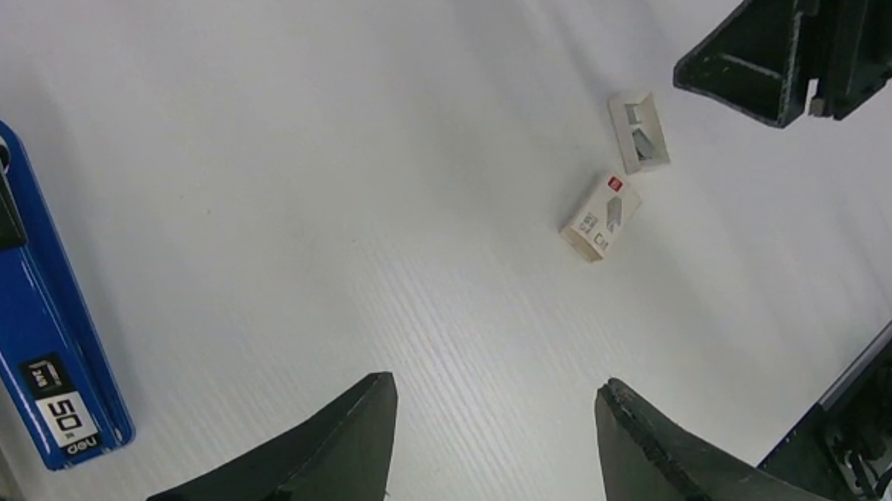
What's the approach distance from the fingertips to the blue stapler located at 48,355 in cm?
4.5

How far must I translate sideways so my jaws align with the blue stapler located at 48,355 in cm?
left 16.2

